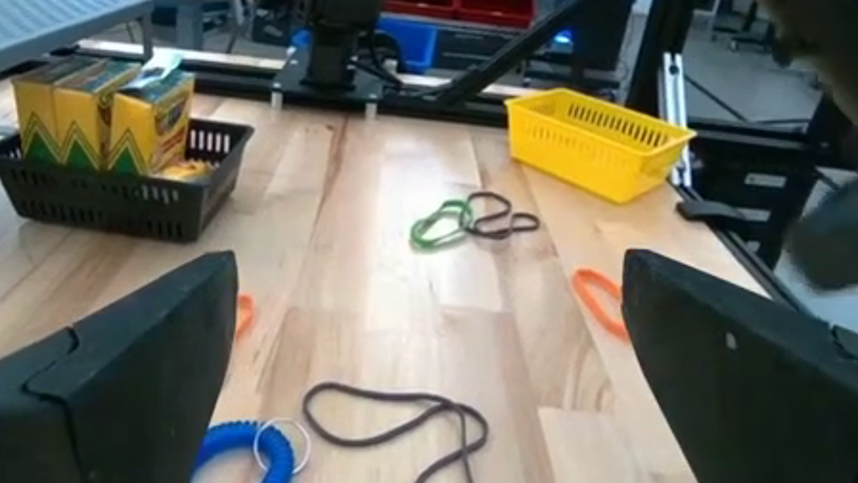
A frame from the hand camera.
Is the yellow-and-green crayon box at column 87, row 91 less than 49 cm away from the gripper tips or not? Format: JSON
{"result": true}
